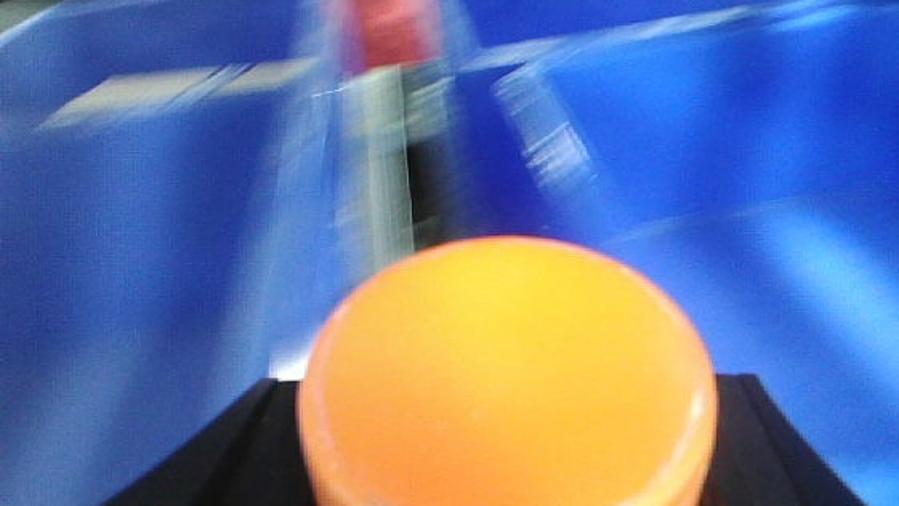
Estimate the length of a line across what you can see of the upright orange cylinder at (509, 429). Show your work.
Physical size ≈ 4.6 cm
Edges: (300, 429), (715, 429)
Size in pixels = 715 - 300 = 415 px
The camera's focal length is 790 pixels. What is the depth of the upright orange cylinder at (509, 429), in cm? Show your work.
Depth = focal length * physical size / size in pixels = 790 * 4.6 / 415 = 8.8 cm
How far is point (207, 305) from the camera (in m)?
0.608
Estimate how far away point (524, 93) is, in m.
0.570
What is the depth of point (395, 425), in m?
0.086
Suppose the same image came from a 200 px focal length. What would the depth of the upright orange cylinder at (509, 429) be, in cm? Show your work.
Depth = focal length * physical size / size in pixels = 200 * 4.6 / 415 = 2.2 cm
